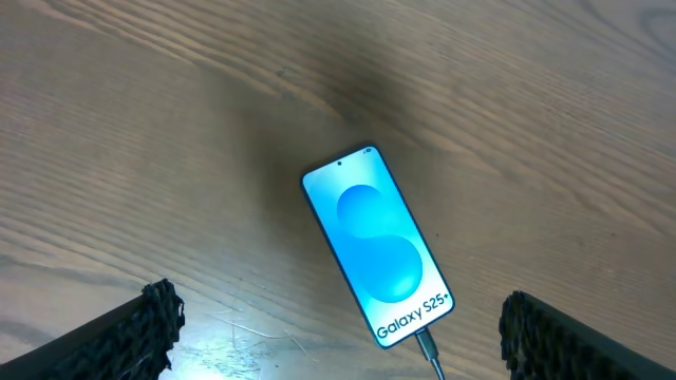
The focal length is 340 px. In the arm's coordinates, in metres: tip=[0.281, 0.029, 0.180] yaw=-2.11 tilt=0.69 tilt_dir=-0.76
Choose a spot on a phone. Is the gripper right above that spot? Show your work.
Phone: at (395, 280)
Spot straight below the gripper: (296, 281)
Gap right in the image ≈ 0.080 m
Gap up in the image ≈ 0.001 m
Image right, in the arm's axes = (cos(yaw), sin(yaw)) = (cos(-2.11), sin(-2.11)) = (-0.513, -0.858)
Image up, in the arm's axes = (-sin(yaw), cos(yaw)) = (0.858, -0.513)
Move = gap right × image right + gap up × image up = 0.080 × (-0.513, -0.858) + 0.001 × (0.858, -0.513) = (-0.040, -0.069) m
Goal = tip + move = (0.281, 0.029) + (-0.040, -0.069) = (0.241, -0.040) m
Length of the move = √((-0.040)² + (-0.069)²) = 0.080 m
Lined up (within 0.02 m)? 0.080 ≥ 0.02, so no
